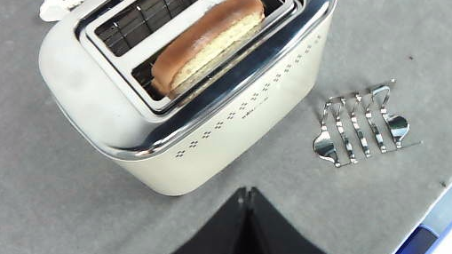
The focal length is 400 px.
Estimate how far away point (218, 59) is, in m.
0.319
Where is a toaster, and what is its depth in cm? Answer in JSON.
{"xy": [99, 53], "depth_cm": 32.8}
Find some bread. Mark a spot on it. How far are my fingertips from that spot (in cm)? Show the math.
Where the fingertips would meet: pixel (247, 200), depth ≈ 13.3 cm
Bread: pixel (233, 18), depth ≈ 31.0 cm
Ahead = object depth − fingertip depth = 31.0 − 13.3 = 17.7 cm
Right of the fingertips ≈ -1.0 cm
Down from the fingertips ≈ -10.4 cm
Distance = √(ahead² + right² + down²) = √(17.7² + (-1.0)² + (-10.4)²) = 20.6 cm
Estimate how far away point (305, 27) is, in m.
0.334
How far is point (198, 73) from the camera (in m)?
0.315
